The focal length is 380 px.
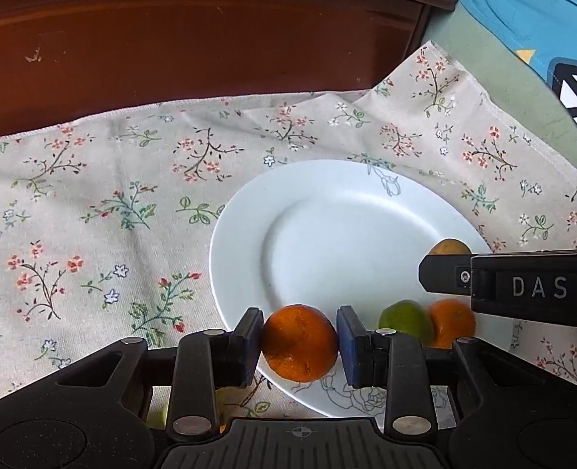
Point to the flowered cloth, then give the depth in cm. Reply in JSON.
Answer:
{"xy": [51, 205], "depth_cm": 22.0}

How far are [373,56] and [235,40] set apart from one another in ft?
0.495

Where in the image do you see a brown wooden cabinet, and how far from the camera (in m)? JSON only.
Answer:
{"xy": [182, 34], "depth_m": 0.271}

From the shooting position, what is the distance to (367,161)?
309 millimetres

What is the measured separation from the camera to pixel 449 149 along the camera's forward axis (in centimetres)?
35.2

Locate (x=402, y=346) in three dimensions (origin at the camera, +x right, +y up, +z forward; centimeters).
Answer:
(3.1, -3.0, 9.5)

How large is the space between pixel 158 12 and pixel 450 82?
0.278 metres

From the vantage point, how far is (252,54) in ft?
1.022

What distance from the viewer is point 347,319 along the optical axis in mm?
133

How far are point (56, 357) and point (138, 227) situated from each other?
99 mm

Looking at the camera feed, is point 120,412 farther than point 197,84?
No

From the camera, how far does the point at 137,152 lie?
0.266 m

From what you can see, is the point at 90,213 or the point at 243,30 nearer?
the point at 90,213

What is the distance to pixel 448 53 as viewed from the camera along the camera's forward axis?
0.341 metres

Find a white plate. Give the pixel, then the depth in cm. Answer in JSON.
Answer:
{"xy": [343, 230], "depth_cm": 25.7}

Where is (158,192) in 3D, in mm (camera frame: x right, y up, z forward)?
(-91, 29, 250)

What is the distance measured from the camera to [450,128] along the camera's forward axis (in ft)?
1.128

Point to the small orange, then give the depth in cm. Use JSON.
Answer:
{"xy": [453, 323], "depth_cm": 19.2}

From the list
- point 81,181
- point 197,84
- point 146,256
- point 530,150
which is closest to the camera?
point 146,256

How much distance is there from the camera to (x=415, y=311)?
0.188 m

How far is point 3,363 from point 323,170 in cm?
25.4
